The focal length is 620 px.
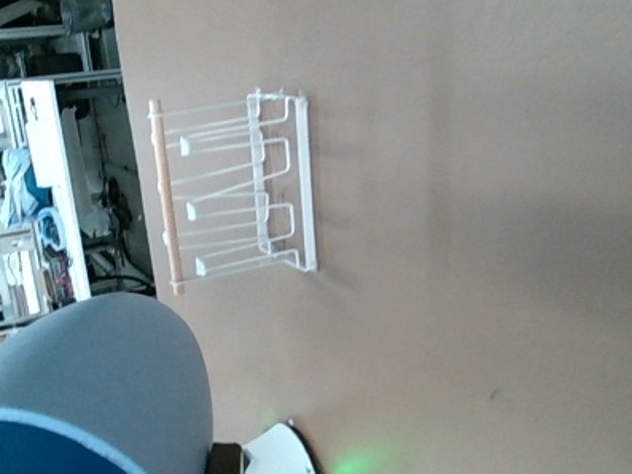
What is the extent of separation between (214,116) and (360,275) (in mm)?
414

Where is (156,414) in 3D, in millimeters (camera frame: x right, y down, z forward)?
(-35, 39, 131)

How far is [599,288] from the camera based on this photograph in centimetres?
49.4

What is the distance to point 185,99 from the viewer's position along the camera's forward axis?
111.2 cm

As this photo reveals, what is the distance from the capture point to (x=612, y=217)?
0.47 m

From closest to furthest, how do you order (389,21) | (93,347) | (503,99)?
1. (93,347)
2. (503,99)
3. (389,21)

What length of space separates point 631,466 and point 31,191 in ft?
8.29

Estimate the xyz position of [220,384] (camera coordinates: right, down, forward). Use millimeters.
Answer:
(-201, 308, 1269)

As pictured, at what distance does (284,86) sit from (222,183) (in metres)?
0.25

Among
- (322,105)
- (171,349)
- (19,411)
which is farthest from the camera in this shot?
(322,105)

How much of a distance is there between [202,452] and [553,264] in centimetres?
44.1

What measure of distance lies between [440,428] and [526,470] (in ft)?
0.37

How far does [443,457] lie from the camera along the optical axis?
691 millimetres

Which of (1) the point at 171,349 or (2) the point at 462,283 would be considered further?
(2) the point at 462,283

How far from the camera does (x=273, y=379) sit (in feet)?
3.40

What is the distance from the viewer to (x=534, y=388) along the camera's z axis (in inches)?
22.28

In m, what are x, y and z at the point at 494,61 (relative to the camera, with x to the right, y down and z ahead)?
(0.146, -0.146, 0.533)

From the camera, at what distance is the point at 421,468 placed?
0.73 m

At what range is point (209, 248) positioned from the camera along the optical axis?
1.02 metres

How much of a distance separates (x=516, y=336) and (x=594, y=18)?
0.27 metres

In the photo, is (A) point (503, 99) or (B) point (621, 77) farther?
(A) point (503, 99)

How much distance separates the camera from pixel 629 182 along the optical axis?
45.9 cm

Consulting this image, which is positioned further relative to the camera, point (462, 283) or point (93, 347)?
point (462, 283)
